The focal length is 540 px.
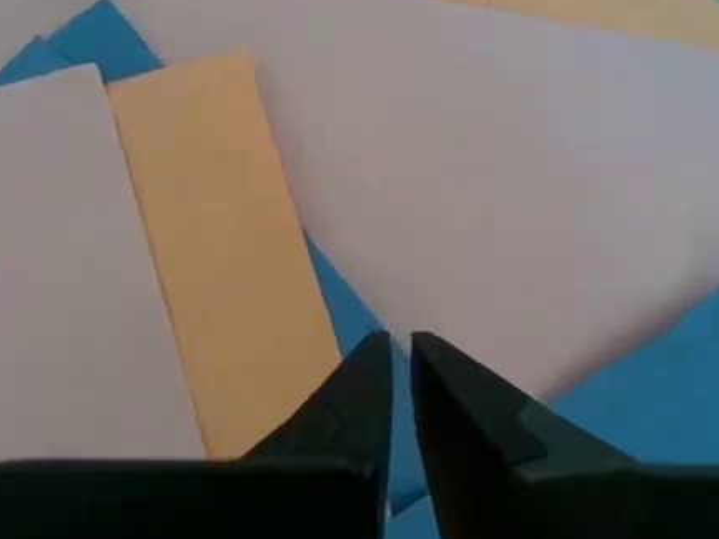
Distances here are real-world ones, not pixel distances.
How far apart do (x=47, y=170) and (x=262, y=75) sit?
67 millimetres

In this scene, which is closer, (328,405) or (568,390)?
(328,405)

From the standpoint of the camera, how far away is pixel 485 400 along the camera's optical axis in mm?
75

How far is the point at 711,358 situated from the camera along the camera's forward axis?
0.168 metres

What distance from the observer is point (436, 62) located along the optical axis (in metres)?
0.168

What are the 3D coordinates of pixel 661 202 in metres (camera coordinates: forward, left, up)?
(0.174, -0.096, 0.021)

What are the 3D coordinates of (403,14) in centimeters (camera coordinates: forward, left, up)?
(16.9, -1.4, 8.0)

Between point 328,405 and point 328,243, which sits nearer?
point 328,405

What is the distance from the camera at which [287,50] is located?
162mm

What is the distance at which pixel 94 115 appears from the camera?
151 mm

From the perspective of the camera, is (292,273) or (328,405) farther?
(292,273)

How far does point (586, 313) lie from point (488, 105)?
71mm

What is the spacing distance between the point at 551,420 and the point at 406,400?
0.294 ft

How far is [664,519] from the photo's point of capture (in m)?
0.035

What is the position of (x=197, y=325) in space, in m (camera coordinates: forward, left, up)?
(0.150, 0.046, -0.016)

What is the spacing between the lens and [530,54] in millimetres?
173

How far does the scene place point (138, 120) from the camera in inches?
5.99

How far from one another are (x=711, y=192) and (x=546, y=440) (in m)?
0.152

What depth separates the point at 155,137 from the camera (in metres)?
0.152

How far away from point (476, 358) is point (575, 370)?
31mm

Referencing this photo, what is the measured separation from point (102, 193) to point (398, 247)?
0.284 ft
